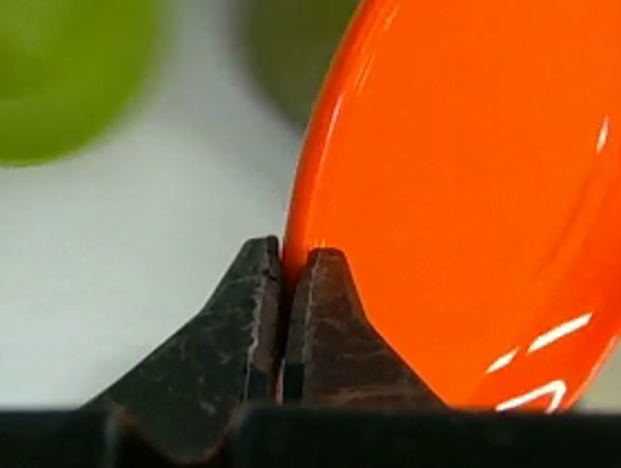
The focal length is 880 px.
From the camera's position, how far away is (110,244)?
0.389 meters

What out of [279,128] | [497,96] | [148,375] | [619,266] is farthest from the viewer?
[279,128]

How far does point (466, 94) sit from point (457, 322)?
0.175ft

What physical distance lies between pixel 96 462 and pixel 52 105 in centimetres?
34.3

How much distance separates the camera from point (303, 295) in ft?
0.386

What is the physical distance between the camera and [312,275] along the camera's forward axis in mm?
125

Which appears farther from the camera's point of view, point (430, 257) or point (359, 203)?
point (430, 257)

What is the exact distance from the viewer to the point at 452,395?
20.5 cm

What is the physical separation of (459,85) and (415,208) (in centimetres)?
2.7

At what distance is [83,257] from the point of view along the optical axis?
1.250 ft

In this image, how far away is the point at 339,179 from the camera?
15.7 cm

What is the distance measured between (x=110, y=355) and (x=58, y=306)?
34 mm

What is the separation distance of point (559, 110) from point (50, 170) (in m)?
0.236

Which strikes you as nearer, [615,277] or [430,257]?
[430,257]

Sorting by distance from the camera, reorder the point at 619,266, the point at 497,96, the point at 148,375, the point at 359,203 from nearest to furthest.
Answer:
1. the point at 148,375
2. the point at 359,203
3. the point at 497,96
4. the point at 619,266

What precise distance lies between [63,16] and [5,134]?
0.192ft

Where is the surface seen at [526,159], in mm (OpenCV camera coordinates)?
(50, -18, 202)

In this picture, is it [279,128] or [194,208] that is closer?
[194,208]

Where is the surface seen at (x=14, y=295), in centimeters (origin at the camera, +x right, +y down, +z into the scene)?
(-12.0, 2.4, 36.0)

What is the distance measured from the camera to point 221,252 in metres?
0.430

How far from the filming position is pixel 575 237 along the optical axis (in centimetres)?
22.3

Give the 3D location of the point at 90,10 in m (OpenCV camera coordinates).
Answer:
(-0.096, -0.098, 0.376)

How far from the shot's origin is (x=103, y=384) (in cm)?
38.8
